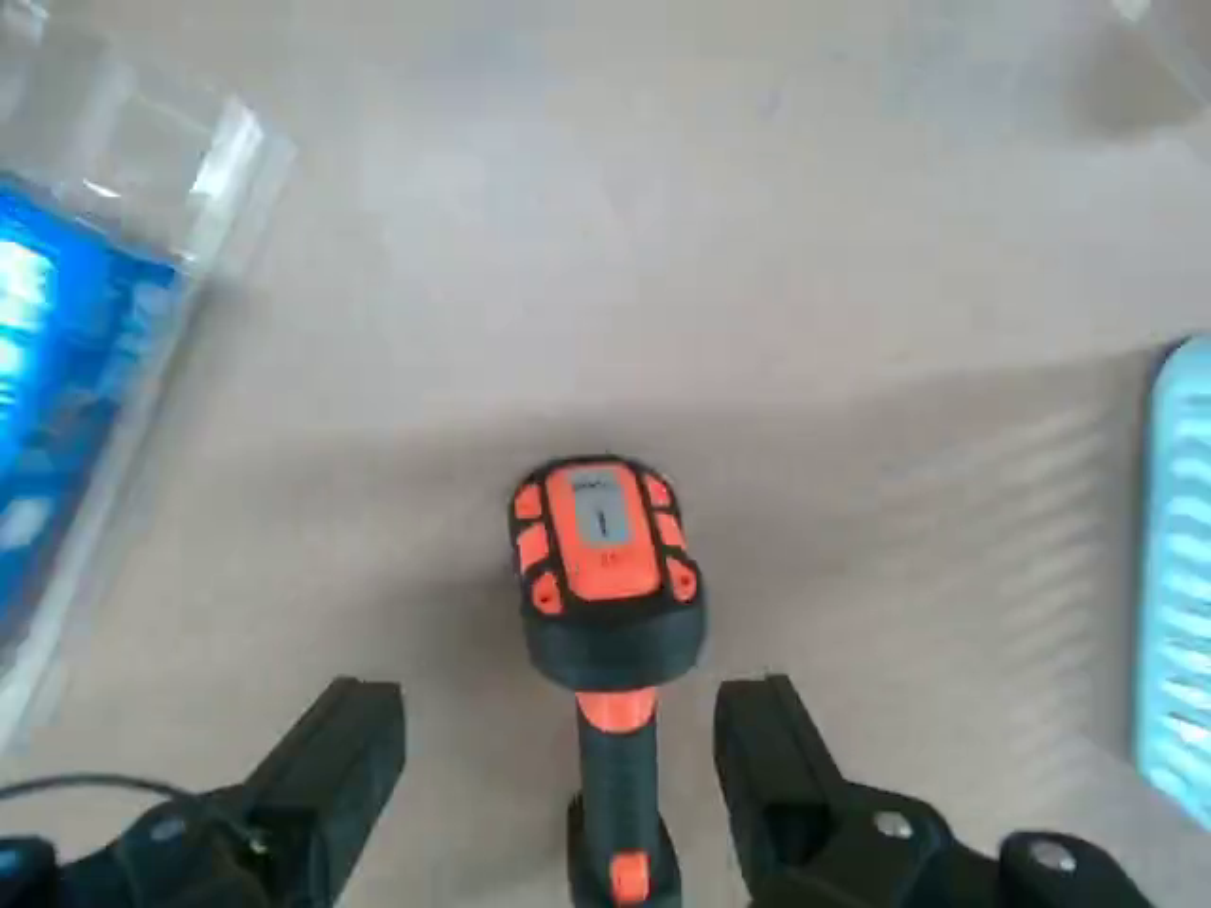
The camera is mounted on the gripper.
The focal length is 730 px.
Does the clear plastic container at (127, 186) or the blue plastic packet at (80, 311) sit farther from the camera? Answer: clear plastic container
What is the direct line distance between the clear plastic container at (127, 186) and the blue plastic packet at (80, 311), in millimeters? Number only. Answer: 94
